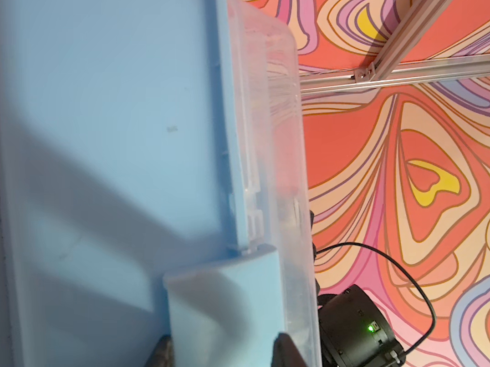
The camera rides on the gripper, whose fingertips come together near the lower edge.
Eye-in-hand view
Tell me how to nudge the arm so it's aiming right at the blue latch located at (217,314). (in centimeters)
left: 0.1, up: 0.8
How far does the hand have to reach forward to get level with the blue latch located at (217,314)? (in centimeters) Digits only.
0.8
